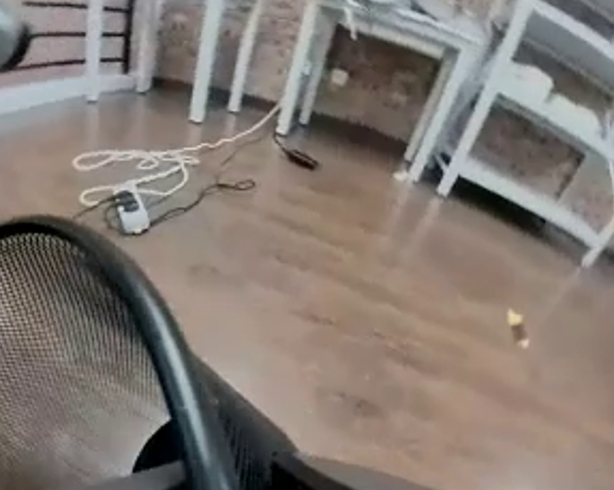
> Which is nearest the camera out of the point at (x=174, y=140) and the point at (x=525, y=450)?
The point at (x=525, y=450).
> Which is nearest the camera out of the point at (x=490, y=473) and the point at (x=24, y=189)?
The point at (x=490, y=473).
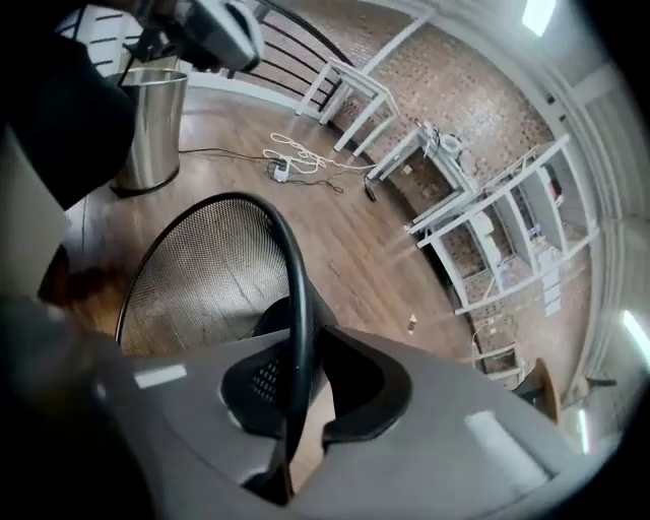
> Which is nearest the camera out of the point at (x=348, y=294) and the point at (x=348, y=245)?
The point at (x=348, y=294).
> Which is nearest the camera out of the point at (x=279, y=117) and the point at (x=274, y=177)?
The point at (x=274, y=177).
